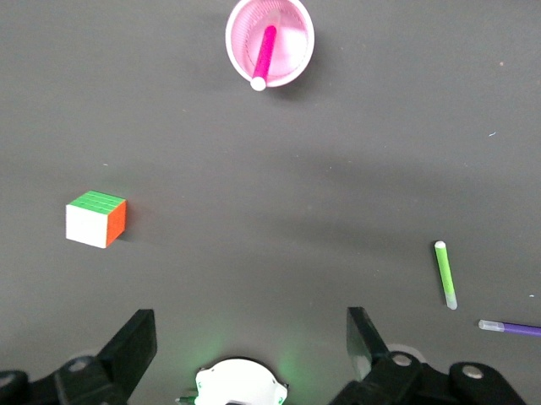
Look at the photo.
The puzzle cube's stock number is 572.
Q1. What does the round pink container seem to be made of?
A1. Plastic

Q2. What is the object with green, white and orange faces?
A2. A puzzle cube

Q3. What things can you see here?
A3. A pink cup, three markers, a puzzle cube, and parts of a robot gripper on a grey surface.

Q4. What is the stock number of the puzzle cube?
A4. 572

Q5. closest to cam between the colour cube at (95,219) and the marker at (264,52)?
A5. The marker.

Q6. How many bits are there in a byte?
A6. Eight

